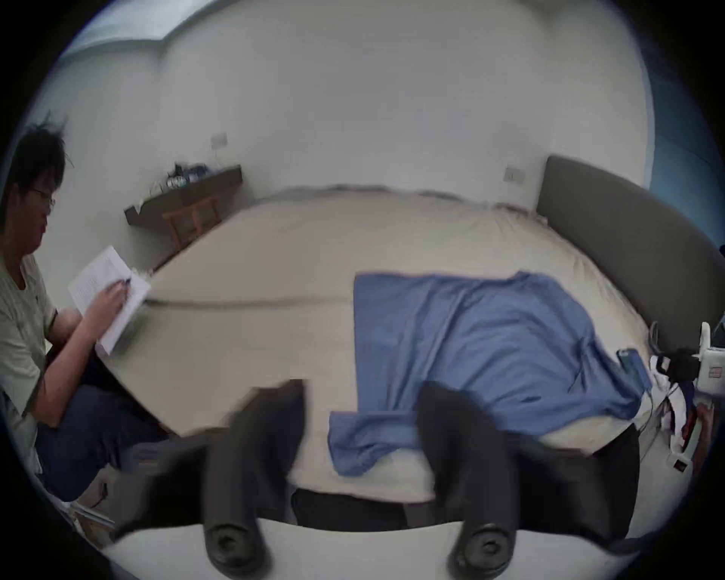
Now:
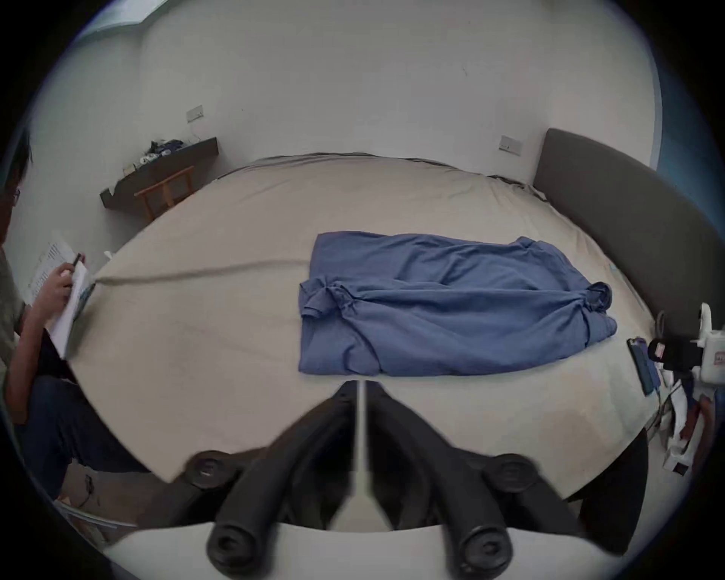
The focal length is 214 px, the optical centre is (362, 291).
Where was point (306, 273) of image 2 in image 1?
[349, 309]
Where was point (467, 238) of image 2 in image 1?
[475, 273]
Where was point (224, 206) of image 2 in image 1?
[261, 239]
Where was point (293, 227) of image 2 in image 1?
[333, 266]
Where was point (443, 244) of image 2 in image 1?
[455, 281]
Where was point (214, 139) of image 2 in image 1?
[238, 167]
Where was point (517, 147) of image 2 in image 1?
[520, 176]
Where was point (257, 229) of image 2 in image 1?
[301, 266]
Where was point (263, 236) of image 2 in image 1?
[308, 273]
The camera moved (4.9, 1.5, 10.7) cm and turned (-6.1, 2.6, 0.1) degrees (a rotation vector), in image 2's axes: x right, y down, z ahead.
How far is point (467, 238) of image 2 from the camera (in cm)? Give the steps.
Same point in image 1: (475, 273)
Lens distortion: too large to triangulate
Depth by eye: about 45.8 cm
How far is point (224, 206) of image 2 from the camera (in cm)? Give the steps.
Same point in image 1: (261, 239)
Lens distortion: too large to triangulate
Depth by eye: about 56.9 cm
